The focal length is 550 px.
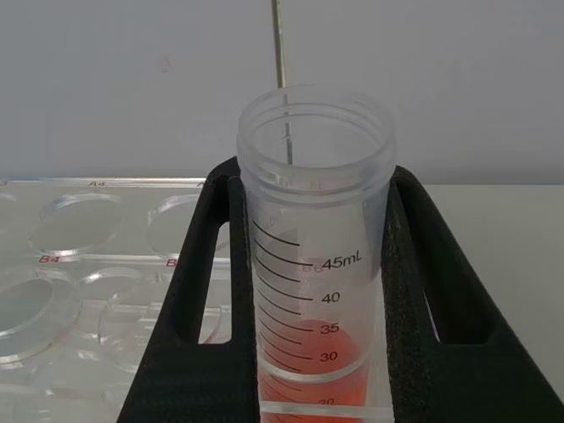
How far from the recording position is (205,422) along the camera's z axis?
0.221ft

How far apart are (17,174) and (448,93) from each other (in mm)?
251

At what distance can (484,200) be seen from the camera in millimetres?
298

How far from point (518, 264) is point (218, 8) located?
18.5 centimetres

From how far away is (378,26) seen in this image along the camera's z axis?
0.25 m

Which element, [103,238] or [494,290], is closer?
[494,290]

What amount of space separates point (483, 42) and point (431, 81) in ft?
0.10

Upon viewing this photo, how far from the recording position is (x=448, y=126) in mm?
286

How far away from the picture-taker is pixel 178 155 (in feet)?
0.99

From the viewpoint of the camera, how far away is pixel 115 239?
272 mm

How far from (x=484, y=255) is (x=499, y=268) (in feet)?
0.04

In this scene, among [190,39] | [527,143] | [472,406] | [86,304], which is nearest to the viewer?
[472,406]

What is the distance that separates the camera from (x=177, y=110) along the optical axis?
28.8 centimetres

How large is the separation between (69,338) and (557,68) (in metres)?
0.25

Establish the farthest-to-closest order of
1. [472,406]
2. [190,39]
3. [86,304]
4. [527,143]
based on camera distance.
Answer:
[527,143], [190,39], [86,304], [472,406]

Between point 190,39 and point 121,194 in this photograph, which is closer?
point 190,39

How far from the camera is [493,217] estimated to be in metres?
0.29

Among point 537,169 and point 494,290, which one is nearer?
point 494,290

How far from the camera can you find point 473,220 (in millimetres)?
288

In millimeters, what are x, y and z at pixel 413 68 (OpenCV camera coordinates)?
(64, -70, 266)

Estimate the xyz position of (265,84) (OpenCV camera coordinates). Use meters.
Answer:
(-0.008, -0.064, 0.275)

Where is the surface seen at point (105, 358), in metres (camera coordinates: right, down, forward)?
(-0.069, 0.058, 0.215)

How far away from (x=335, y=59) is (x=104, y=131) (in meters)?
0.13
